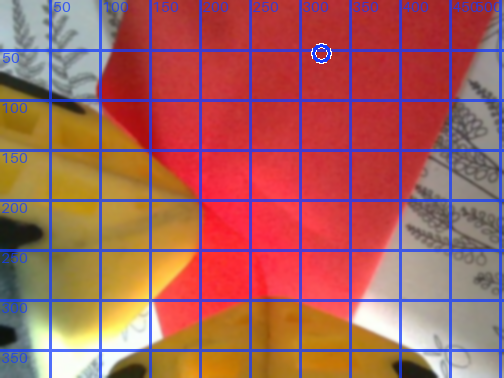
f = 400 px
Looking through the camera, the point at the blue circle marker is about 10 cm away.
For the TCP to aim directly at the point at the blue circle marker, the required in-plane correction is 1 cm right and 6 cm up.
